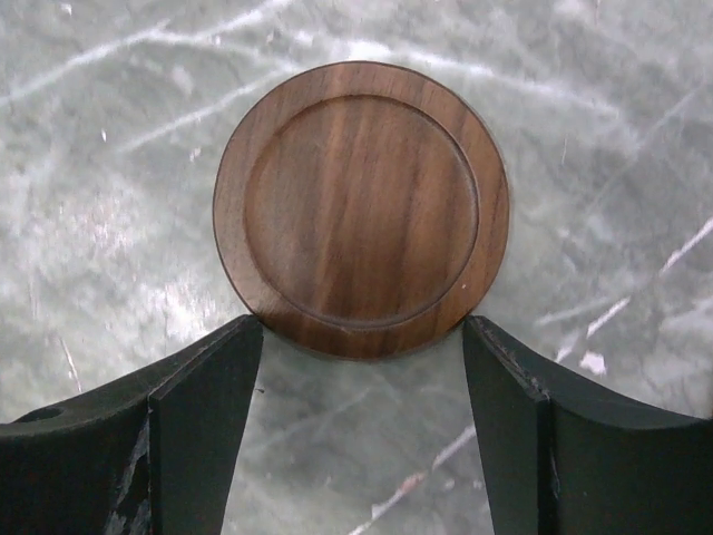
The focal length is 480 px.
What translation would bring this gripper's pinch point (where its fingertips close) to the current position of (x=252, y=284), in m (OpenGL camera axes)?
(-0.033, 0.013, -0.001)

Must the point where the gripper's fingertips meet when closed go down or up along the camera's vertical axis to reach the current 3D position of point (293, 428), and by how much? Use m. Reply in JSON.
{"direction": "down", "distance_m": 0.034}

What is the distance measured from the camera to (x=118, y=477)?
0.234 feet

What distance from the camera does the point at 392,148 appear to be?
0.146 metres

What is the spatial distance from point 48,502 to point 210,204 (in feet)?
0.353

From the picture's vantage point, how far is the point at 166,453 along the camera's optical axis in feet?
0.285

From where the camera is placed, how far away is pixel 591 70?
145mm

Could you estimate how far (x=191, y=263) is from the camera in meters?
0.156

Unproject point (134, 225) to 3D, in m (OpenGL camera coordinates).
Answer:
(-0.070, 0.013, -0.156)

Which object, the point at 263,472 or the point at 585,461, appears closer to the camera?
the point at 585,461

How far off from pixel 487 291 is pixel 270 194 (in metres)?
0.073

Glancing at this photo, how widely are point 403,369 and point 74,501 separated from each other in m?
0.105

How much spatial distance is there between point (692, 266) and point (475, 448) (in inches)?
3.56

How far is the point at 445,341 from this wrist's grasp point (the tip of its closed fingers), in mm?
28

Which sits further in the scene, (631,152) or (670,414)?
(631,152)

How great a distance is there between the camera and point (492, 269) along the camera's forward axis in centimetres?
14.6

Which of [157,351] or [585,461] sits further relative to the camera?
[157,351]

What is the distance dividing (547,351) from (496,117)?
76 millimetres

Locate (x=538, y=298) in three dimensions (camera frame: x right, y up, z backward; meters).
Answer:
(0.058, -0.010, -0.151)

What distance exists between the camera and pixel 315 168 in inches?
5.83

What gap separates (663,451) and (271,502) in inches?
5.58

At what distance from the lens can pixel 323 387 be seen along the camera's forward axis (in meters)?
0.156

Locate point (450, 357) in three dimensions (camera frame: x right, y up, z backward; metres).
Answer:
(0.030, -0.029, -0.153)

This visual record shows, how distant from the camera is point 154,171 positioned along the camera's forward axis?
155mm

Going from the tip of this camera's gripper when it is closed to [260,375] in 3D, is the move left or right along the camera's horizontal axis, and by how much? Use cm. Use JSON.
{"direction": "left", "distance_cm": 3.2}
